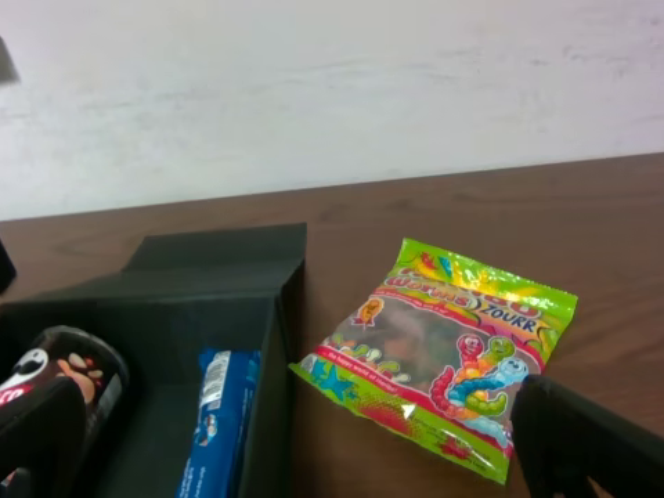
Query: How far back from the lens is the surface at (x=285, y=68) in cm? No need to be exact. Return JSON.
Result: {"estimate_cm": 54}
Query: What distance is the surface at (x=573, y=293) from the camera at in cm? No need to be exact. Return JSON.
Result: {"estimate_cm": 38}
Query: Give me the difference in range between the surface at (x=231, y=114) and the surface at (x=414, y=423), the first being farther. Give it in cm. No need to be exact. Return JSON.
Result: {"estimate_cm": 30}
